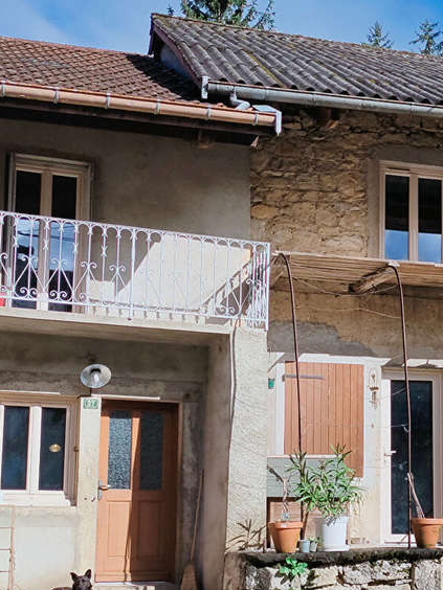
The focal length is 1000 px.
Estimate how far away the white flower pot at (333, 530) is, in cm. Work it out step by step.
Edges: (334, 516), (334, 551)
Physical size ≈ 32.2 cm
Size in pixels = 551 - 516 = 35 px
Distance from the camera = focal length * physical size / size in pixels = 1000 * 32.2 / 35 = 920.0 cm
